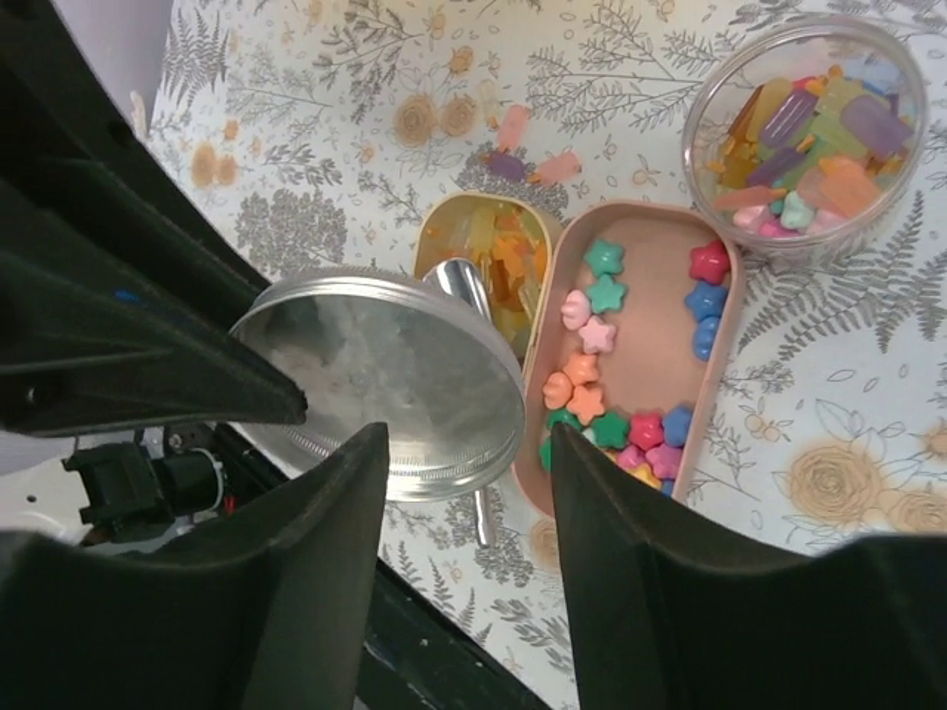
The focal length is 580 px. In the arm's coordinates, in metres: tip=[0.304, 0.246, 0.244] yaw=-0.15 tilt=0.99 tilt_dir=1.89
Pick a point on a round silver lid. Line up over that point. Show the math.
Round silver lid: at (376, 346)
Where the gripper would land: (505, 427)
Gap right in the picture ≈ -0.024 m
Gap up in the picture ≈ 0.023 m
Picture right, in the arm's axes = (cos(yaw), sin(yaw)) = (cos(-0.15), sin(-0.15)) = (0.989, -0.149)
Picture up, in the arm's axes = (-sin(yaw), cos(yaw)) = (0.149, 0.989)
Move = gap right × picture right + gap up × picture up = -0.024 × (0.989, -0.149) + 0.023 × (0.149, 0.989) = (-0.020, 0.026) m
New position = tip + move = (0.304, 0.246) + (-0.020, 0.026) = (0.284, 0.272) m
Length of the move = √((-0.020)² + 0.026²) = 0.033 m
Lined up before the move (within 0.02 m)? 0.033 ≥ 0.02, so no
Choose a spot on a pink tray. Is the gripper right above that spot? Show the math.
Pink tray: at (653, 370)
Where the gripper would land: (505, 427)
Gap right in the picture ≈ -0.021 m (measured in the arm's xy plane; from this camera angle, the point appears right of the landing spot)
Gap up in the picture ≈ 0.008 m
Picture right, in the arm's axes = (cos(yaw), sin(yaw)) = (cos(-0.15), sin(-0.15)) = (0.989, -0.149)
Picture up, in the arm's axes = (-sin(yaw), cos(yaw)) = (0.149, 0.989)
Move = gap right × picture right + gap up × picture up = -0.021 × (0.989, -0.149) + 0.008 × (0.149, 0.989) = (-0.020, 0.011) m
New position = tip + move = (0.304, 0.246) + (-0.020, 0.011) = (0.284, 0.257) m
Length of the move = √((-0.020)² + 0.011²) = 0.023 m
Lined up (within 0.02 m)? 0.023 ≥ 0.02, so no
